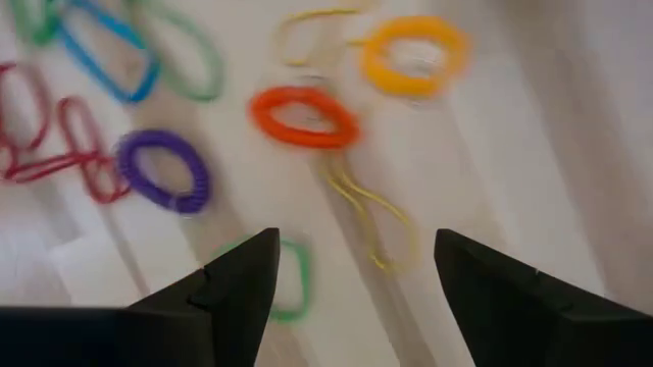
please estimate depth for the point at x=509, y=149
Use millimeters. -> Around 190 millimeters.
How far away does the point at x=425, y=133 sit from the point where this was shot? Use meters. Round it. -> Close to 0.19 meters.
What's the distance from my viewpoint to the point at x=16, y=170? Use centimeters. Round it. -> 21 centimeters, roughly.
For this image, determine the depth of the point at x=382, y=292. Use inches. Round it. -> It's about 8 inches away.
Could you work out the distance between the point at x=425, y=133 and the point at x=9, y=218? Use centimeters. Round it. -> ~26 centimeters
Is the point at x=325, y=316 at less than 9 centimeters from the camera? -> no
